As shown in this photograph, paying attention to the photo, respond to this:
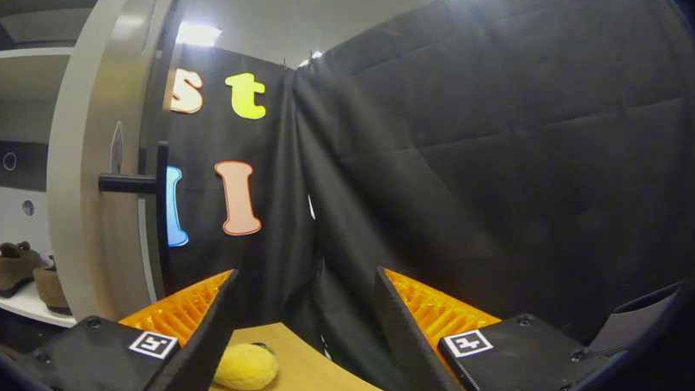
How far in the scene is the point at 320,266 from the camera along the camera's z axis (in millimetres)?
1159

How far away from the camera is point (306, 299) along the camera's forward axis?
1121 millimetres

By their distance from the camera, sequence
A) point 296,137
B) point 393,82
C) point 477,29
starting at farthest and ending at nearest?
point 296,137 → point 393,82 → point 477,29

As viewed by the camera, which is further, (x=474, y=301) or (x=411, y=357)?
(x=474, y=301)

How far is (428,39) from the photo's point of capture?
0.76m

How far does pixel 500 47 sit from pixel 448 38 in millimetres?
195

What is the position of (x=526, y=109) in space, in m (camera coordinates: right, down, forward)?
(0.478, -0.227, 0.575)

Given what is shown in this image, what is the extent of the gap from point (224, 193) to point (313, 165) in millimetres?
400

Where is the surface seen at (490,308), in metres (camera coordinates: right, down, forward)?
(0.407, 0.368, 0.632)

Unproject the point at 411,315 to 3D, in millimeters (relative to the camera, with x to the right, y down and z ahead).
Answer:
(28, 57, 103)

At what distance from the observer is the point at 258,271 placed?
102.9 cm

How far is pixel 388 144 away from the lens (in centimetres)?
89.7

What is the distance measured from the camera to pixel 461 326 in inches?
3.60

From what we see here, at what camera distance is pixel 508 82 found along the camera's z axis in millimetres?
598

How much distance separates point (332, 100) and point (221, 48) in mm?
683

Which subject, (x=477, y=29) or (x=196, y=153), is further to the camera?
(x=196, y=153)

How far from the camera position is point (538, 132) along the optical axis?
560 mm

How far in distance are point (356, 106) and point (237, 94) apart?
0.56m

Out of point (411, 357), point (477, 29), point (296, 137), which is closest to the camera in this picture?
point (411, 357)

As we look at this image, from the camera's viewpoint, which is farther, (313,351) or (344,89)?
(344,89)

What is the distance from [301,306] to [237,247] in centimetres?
41.4

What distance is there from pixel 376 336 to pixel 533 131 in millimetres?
904

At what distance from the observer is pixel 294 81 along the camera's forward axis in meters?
1.31
